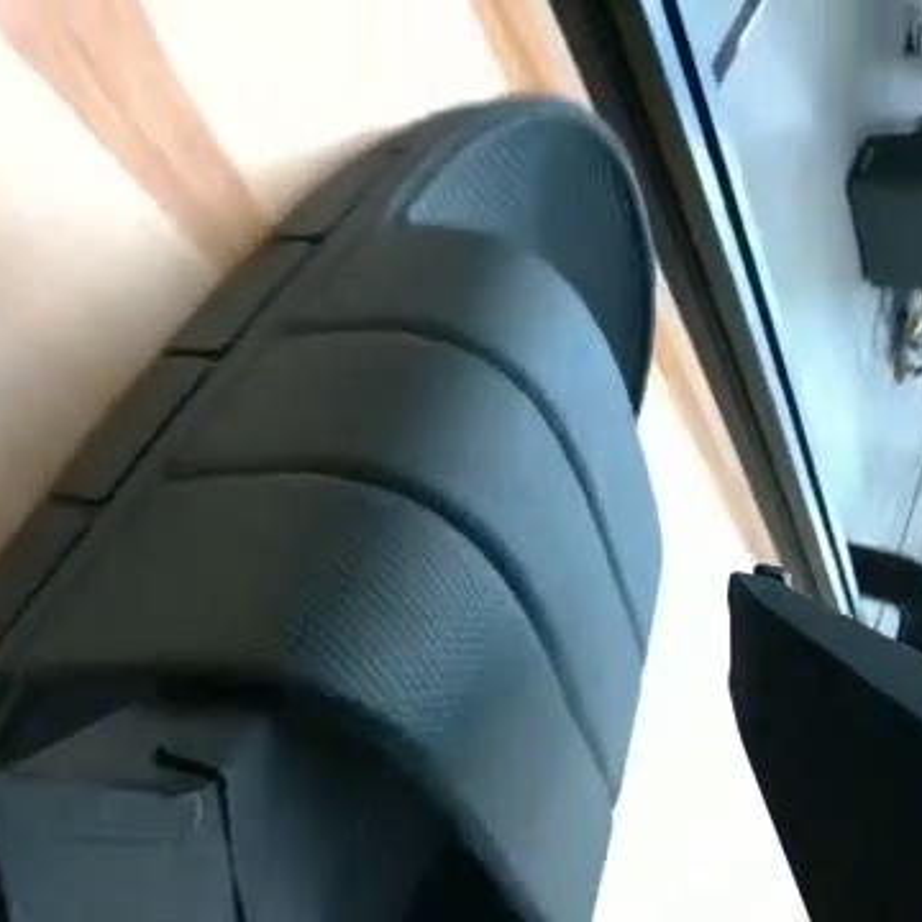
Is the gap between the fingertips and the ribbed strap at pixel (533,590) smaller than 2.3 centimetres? Yep.
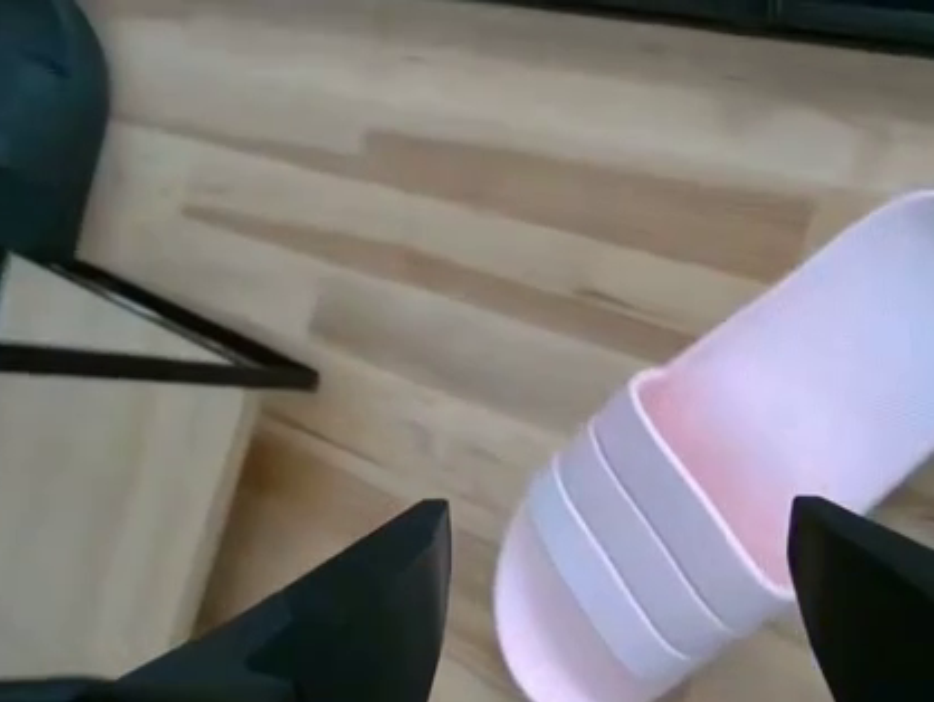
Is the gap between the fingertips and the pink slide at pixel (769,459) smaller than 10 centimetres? Nope.
